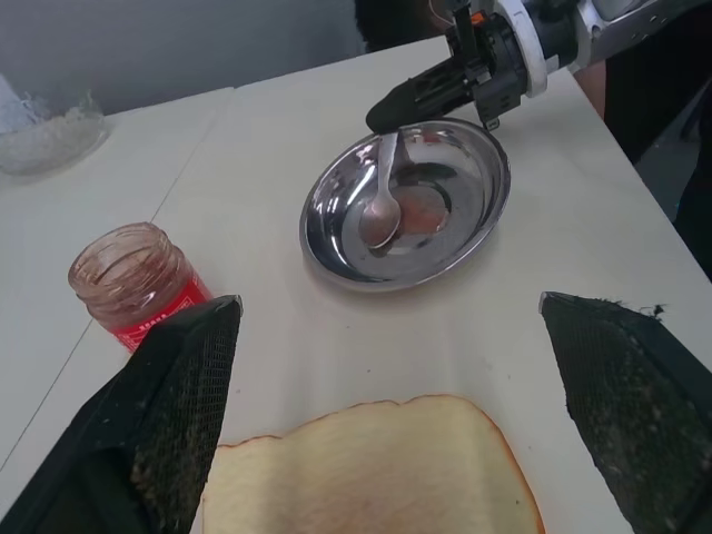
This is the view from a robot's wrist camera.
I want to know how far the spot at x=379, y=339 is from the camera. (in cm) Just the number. 24.4
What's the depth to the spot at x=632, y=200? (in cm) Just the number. 27.1
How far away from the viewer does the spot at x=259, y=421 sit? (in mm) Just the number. 224
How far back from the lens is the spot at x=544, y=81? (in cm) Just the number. 26.9
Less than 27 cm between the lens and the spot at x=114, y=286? yes
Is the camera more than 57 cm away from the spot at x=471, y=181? no
